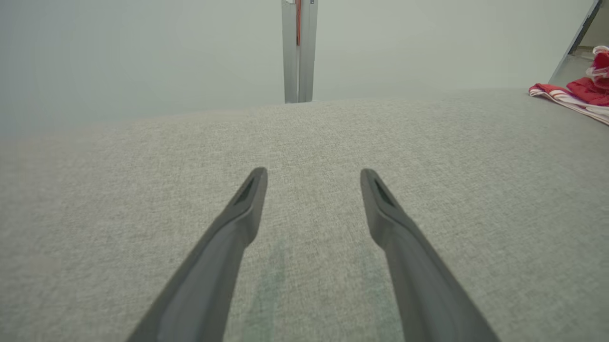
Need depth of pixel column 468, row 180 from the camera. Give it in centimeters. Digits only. 17.9
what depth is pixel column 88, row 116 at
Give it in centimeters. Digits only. 51.5
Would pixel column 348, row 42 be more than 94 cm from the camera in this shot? No.
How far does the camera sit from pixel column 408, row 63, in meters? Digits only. 0.639
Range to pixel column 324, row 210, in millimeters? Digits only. 152
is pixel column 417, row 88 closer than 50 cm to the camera No.
